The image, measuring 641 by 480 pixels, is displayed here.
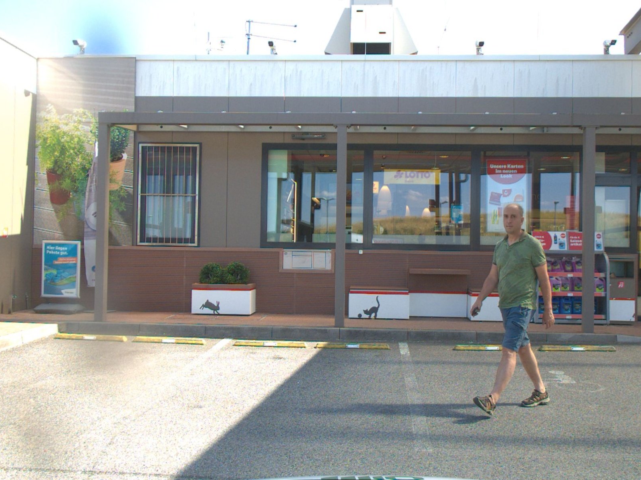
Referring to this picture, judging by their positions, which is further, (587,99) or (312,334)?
(587,99)

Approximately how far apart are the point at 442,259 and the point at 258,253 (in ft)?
10.5

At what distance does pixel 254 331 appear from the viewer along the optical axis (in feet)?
31.6

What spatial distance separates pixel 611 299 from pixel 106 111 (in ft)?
27.7

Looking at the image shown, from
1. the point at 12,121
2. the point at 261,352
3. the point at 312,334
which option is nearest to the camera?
the point at 261,352

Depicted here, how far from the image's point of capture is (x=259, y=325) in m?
9.70

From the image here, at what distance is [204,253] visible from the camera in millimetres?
11402

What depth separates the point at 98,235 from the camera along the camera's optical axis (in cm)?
1143

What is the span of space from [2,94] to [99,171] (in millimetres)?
1884

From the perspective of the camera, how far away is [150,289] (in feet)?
37.6

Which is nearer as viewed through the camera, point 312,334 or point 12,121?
point 312,334

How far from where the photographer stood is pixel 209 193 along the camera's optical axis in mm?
11484

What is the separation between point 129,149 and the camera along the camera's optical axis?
37.9ft

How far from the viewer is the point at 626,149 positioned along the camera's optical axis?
1094 cm

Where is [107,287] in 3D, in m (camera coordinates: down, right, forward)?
(0.69, -3.26, 9.99)

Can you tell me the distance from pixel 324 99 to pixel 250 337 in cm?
429

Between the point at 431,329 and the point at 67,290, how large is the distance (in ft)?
20.1

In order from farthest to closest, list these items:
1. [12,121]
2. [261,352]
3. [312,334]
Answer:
[12,121], [312,334], [261,352]

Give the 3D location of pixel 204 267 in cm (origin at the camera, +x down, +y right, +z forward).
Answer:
(45, -200, 1127)

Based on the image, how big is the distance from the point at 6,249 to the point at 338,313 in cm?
568

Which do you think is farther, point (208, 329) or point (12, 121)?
point (12, 121)

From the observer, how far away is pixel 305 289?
11.3 meters

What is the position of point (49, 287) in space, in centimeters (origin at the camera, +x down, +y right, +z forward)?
(76, -460, 1111)
